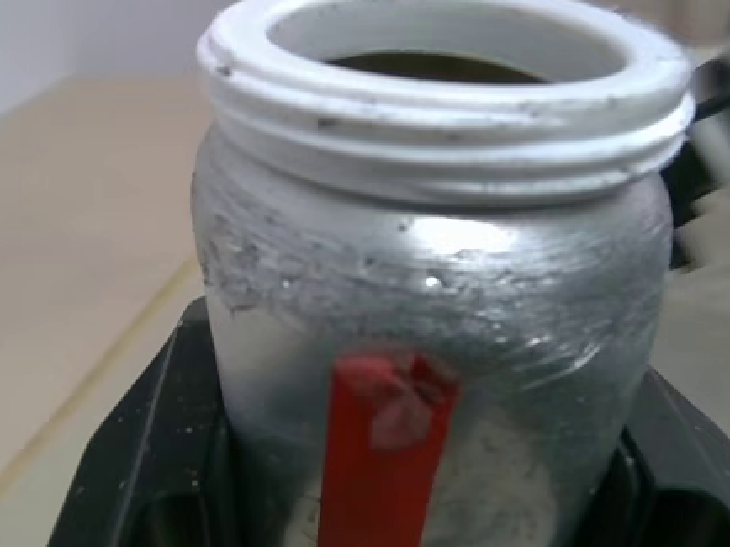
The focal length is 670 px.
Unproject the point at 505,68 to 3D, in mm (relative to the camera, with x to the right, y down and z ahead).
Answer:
(14, -21, 68)

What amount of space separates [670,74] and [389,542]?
48 mm

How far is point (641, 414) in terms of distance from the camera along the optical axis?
6.9 cm

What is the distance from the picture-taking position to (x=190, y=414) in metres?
0.07

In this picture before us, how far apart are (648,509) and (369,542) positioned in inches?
1.02

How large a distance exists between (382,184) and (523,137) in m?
0.01

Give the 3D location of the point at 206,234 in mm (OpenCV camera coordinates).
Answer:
(-14, -3, 59)

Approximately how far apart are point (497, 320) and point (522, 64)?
2.9cm

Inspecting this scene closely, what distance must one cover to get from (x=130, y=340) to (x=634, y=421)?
319mm

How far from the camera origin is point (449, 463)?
0.06 metres

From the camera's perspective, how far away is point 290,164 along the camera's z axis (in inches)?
2.09

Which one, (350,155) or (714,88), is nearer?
(350,155)

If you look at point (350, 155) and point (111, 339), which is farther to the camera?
point (111, 339)

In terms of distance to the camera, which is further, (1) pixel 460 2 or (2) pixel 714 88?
(2) pixel 714 88

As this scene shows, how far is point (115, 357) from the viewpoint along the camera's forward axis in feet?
1.10

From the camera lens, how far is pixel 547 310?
0.180 ft

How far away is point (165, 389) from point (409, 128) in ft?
0.12

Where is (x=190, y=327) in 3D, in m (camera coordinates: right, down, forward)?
(-0.020, 0.006, 0.075)

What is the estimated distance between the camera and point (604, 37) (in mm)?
64

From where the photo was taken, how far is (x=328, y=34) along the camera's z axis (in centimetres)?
6.5

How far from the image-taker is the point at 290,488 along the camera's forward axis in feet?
0.20
